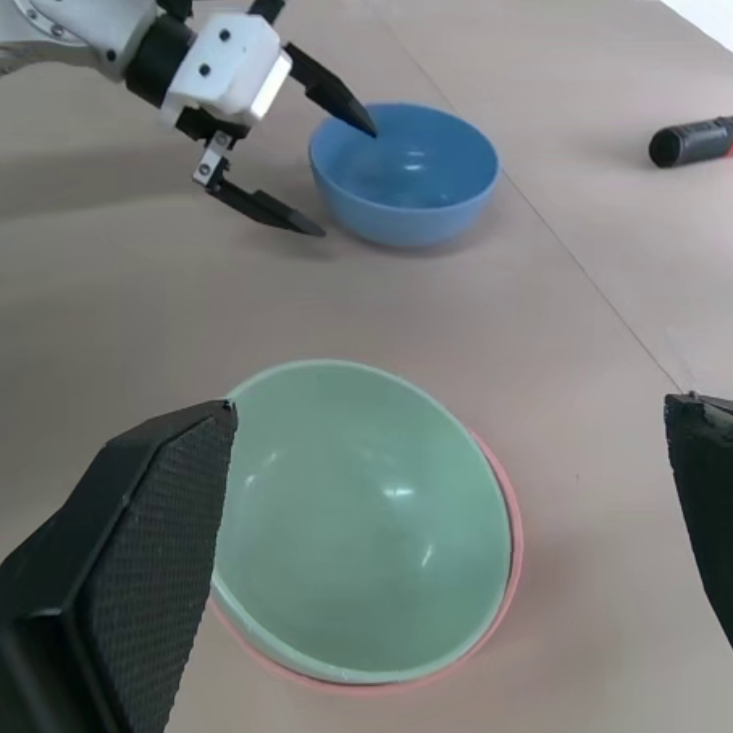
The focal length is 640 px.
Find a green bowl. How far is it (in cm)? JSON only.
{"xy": [360, 572], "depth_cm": 29.2}
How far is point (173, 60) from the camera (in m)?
0.339
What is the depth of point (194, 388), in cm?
35.1
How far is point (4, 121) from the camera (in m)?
0.479
